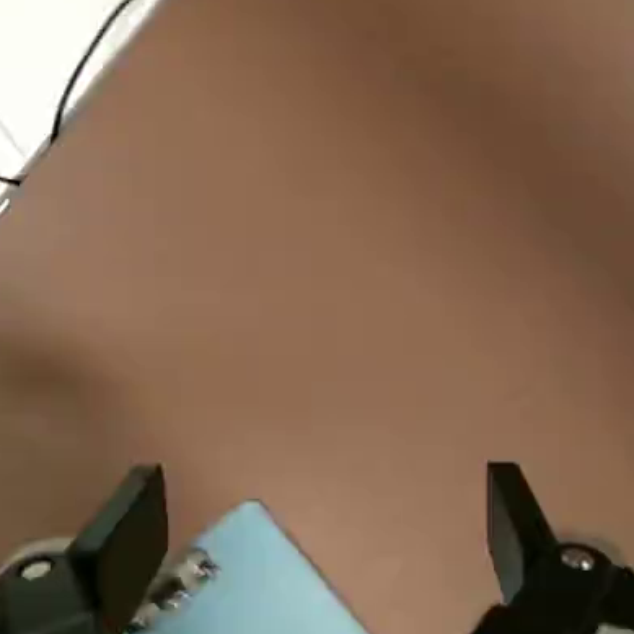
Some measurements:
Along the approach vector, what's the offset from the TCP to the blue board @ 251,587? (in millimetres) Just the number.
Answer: 305
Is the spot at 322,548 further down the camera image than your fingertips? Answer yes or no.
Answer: yes
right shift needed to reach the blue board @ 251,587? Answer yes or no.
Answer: no
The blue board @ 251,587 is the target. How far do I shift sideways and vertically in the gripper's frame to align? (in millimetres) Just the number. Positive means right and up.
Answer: (-81, -241)
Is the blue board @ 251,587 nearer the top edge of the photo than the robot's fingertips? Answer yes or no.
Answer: no
